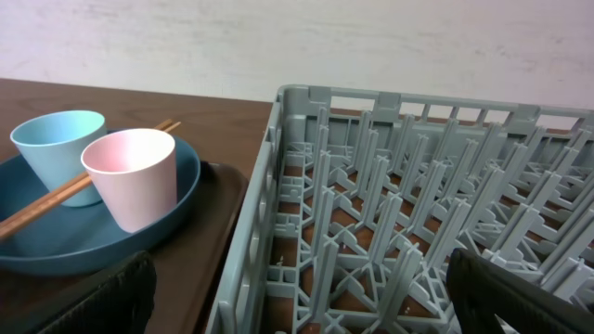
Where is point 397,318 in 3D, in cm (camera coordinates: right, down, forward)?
(7.8, 11.6, 22.6)

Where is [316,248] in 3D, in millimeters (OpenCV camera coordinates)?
(19, 74, 269)

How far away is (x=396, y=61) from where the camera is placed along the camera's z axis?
1.790 feet

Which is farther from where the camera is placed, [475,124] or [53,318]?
[475,124]

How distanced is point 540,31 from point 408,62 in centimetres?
21.3

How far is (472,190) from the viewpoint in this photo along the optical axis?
354 millimetres

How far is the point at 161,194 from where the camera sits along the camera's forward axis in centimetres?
27.1

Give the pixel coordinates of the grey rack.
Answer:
(399,213)

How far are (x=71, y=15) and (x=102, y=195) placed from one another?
1.567 feet

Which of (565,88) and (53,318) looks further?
(565,88)

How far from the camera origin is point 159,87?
0.61m

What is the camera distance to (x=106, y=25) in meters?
0.55

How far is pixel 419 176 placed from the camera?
364 mm

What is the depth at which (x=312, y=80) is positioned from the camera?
57.7 cm

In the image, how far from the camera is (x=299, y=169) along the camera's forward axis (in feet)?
1.35

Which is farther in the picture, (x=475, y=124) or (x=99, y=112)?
(x=99, y=112)

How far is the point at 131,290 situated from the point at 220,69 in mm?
552

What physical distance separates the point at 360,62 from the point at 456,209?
391mm
